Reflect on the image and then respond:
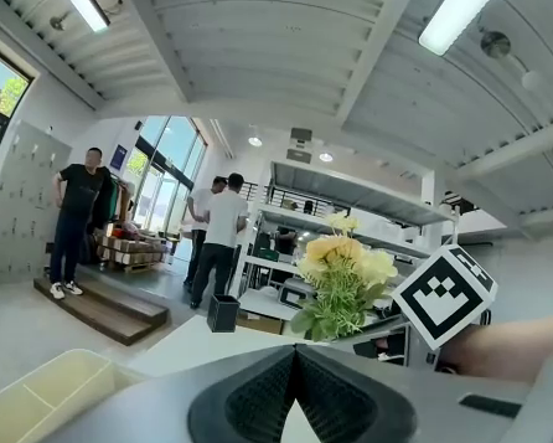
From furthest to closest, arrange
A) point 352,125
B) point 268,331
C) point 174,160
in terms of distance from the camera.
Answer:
point 174,160 → point 352,125 → point 268,331

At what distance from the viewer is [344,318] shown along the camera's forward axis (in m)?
0.210

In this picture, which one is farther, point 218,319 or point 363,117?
point 363,117

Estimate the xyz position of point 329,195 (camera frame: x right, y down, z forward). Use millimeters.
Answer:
(558, -288, 1968)

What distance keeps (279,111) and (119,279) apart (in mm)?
2812

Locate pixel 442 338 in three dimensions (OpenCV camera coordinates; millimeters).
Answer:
(137, 91, 101)

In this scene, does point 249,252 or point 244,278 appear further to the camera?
point 244,278

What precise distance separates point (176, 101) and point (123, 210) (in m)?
2.081

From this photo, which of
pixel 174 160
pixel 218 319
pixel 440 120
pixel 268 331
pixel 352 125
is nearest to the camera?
pixel 218 319

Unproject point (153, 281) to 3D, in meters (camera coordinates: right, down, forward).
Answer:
(-1.711, 0.756, 2.250)

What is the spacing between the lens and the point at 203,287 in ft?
5.960

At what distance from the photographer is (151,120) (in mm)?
3712

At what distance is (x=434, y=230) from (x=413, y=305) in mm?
2420

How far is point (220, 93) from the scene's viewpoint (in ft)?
7.094

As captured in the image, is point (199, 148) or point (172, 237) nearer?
point (172, 237)

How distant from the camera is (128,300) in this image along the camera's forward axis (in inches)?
65.25

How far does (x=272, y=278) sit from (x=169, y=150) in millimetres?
4548

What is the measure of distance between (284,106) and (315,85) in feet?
1.582

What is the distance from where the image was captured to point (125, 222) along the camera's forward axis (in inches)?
111.24

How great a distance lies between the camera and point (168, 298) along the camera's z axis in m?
1.819

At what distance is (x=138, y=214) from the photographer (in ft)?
13.243

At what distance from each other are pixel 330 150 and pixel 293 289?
639.4 centimetres

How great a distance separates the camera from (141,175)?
12.789ft
